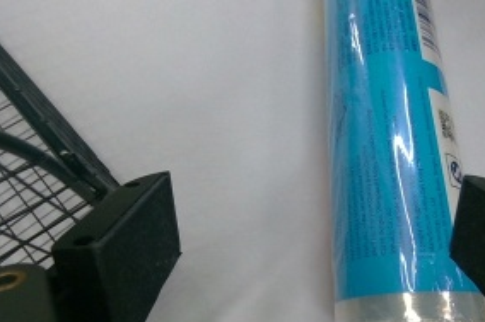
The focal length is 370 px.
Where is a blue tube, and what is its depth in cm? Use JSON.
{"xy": [393, 154], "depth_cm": 15.3}
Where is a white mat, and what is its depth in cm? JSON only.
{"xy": [255, 128], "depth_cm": 21.4}
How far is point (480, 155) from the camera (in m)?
0.21
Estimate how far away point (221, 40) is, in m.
0.24
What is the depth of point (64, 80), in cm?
21.8
